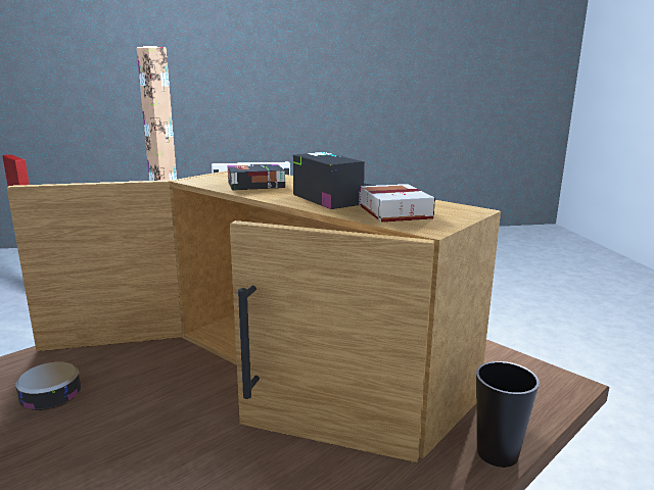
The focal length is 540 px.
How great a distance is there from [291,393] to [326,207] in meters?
0.253

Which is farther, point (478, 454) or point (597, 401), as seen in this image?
point (597, 401)

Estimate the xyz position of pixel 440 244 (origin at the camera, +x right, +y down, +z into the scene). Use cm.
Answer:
(12.8, -0.1, 60.4)

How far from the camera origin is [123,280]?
93.6 centimetres

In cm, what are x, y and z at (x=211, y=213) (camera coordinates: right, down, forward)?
(-21.2, -5.7, 98.0)

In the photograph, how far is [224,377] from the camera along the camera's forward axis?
87.0 centimetres

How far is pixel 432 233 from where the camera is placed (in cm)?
62.6

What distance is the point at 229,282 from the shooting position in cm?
105.0

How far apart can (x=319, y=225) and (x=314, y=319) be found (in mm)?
306

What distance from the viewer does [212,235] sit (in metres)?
0.992

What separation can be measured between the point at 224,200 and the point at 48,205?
0.291 m

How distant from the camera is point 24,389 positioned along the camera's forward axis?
0.774 m

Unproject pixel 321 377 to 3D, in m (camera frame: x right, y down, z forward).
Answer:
(-0.007, 0.169, 0.686)

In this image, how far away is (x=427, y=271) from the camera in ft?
1.970

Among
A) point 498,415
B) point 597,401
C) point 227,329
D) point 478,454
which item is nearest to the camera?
point 498,415

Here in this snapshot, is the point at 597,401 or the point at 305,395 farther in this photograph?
the point at 597,401

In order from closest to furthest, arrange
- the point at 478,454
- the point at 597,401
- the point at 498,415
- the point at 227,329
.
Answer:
the point at 498,415 < the point at 478,454 < the point at 597,401 < the point at 227,329

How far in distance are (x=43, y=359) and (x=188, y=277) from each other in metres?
0.278

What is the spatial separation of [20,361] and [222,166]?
206.9 centimetres

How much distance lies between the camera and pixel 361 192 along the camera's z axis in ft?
2.413

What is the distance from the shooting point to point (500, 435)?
658 mm

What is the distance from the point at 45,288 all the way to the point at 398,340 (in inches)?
24.65
